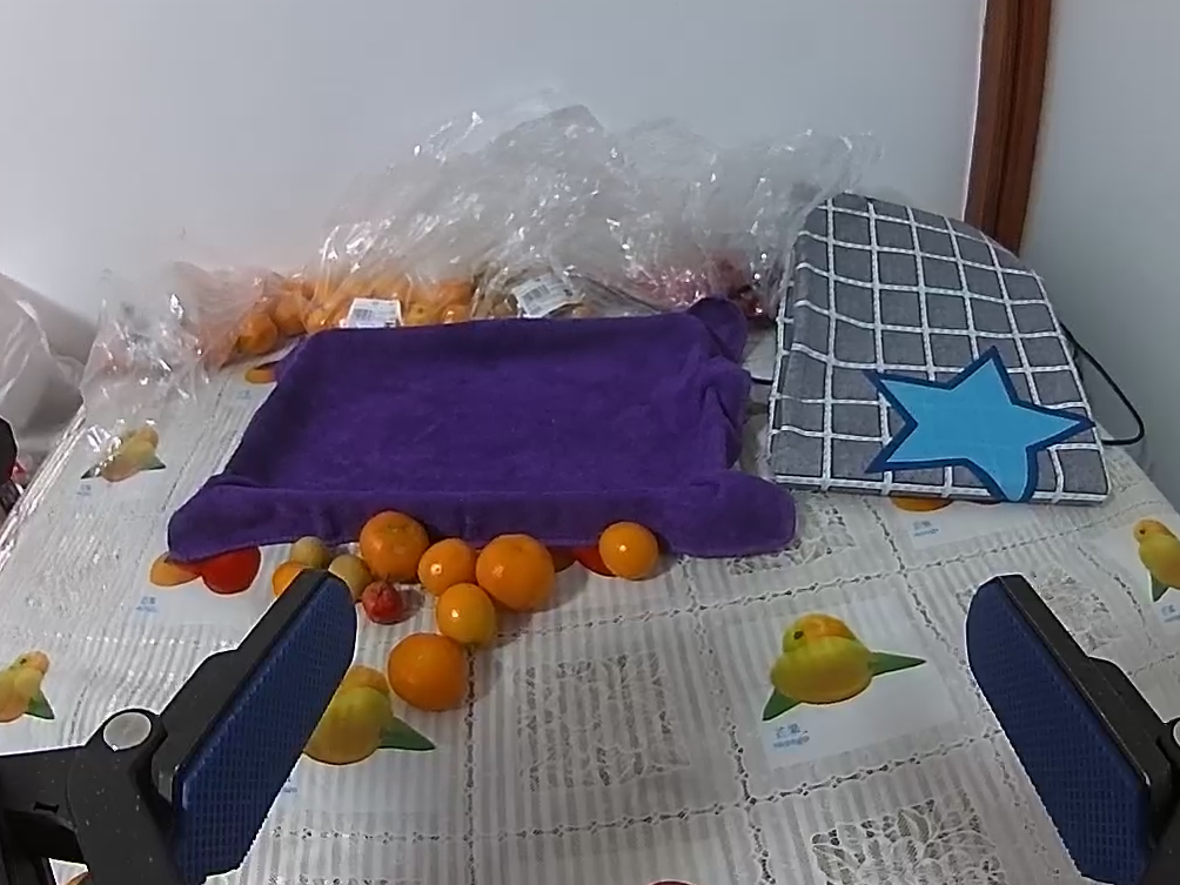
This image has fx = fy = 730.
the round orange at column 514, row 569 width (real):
4 cm
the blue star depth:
47 cm
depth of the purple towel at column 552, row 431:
51 cm
